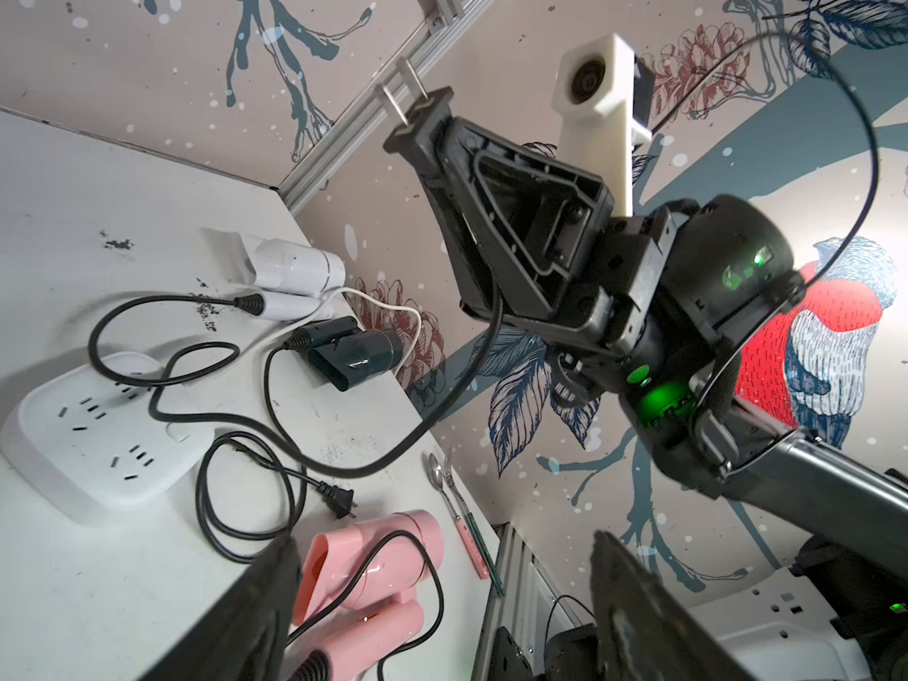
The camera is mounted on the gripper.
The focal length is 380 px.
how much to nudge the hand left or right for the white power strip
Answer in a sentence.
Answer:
The left/right gap between the gripper fingers and the white power strip measures 22.5 centimeters to the left.
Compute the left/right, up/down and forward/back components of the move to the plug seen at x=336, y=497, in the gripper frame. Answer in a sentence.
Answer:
The fingertips will meet the plug seen at x=336, y=497 after a gripper-frame move of 11.1 centimeters to the left, 23.9 centimeters down and 22.4 centimeters forward.
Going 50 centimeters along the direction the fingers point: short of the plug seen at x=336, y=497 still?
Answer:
No
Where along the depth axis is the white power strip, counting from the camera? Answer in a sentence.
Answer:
The camera is separated from the white power strip by 23.9 centimeters.
